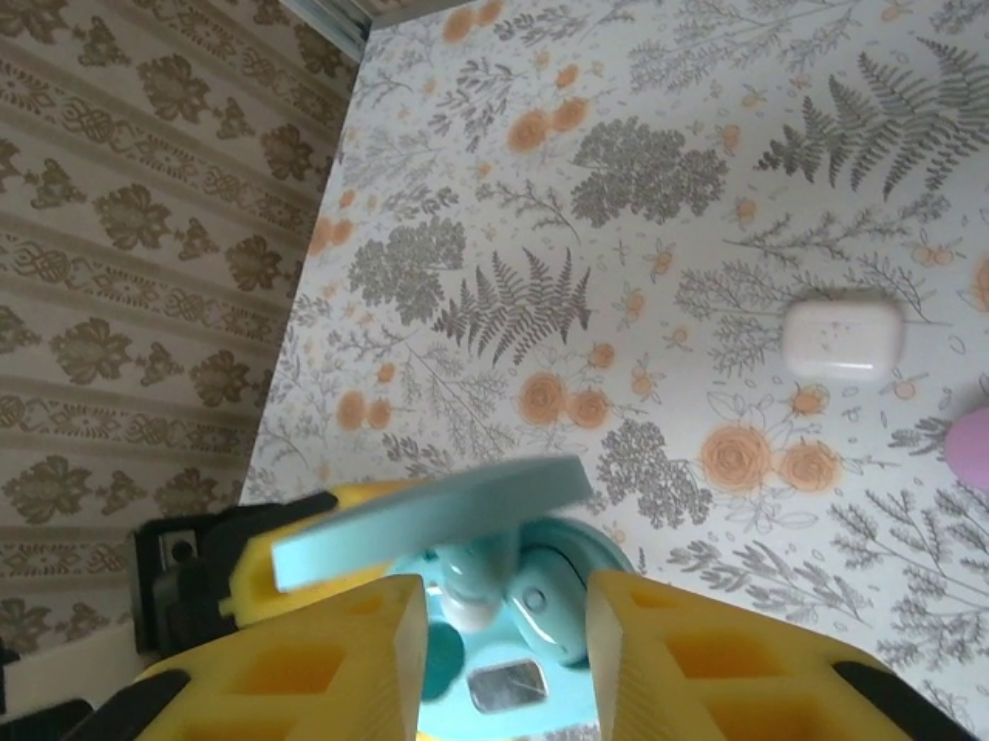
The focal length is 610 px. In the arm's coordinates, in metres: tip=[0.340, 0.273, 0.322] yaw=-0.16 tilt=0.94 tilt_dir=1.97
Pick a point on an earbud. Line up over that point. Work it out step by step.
Earbud: pixel (547, 593)
Spot straight below the gripper: (568, 594)
Gap right in the image ≈ -0.004 m
Gap up in the image ≈ 0.000 m
Image right, in the arm's axes = (cos(yaw), sin(yaw)) = (cos(-0.16), sin(-0.16)) = (0.987, -0.159)
Image up, in the arm's axes = (-sin(yaw), cos(yaw)) = (0.159, 0.987)
Move = gap right × image right + gap up × image up = -0.004 × (0.987, -0.159) + 0.000 × (0.159, 0.987) = (-0.004, 0.001) m
Goal = tip + move = (0.340, 0.273) + (-0.004, 0.001) = (0.336, 0.274) m
Length of the move = √((-0.004)² + 0.001²) = 0.004 m
Lined up before the move (within 0.02 m)? 0.004 < 0.02, so yes
